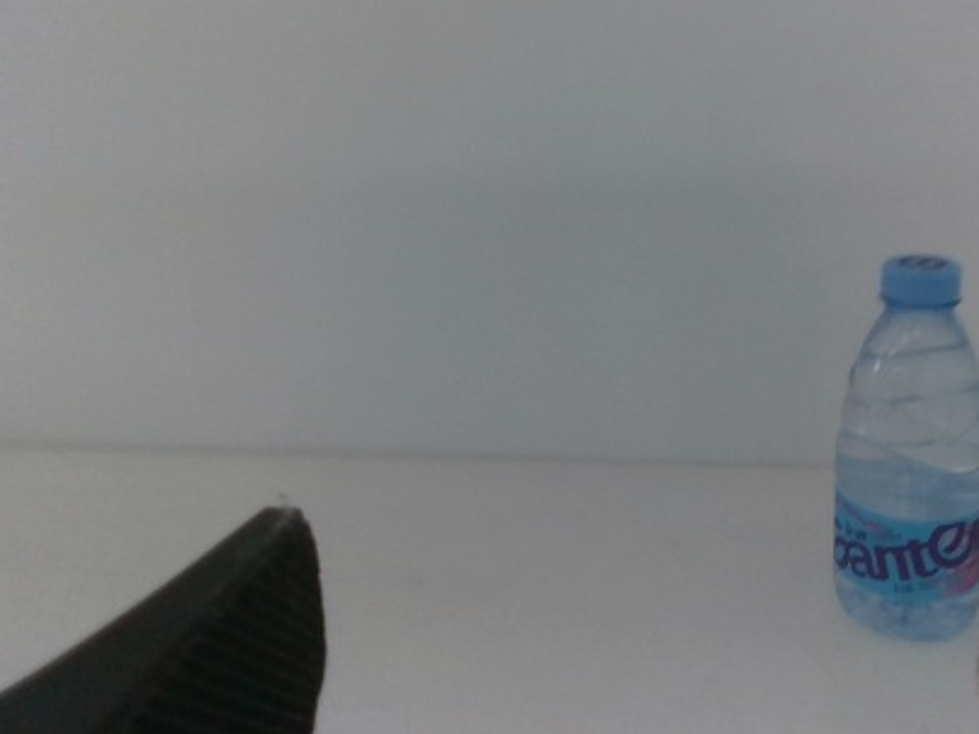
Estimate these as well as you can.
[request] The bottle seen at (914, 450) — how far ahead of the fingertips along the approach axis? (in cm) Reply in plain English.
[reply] Still 30.4 centimetres.
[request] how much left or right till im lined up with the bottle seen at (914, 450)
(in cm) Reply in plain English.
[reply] Around 12.4 centimetres right.
